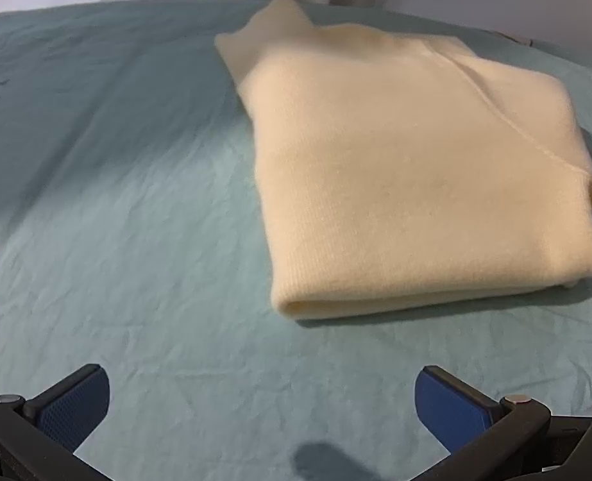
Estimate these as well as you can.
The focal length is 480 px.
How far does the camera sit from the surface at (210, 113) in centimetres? 34 centimeters.
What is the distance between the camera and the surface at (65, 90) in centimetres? 36 centimeters.
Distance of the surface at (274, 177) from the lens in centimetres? 26 centimeters.
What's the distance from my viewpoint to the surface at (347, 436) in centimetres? 21 centimeters.
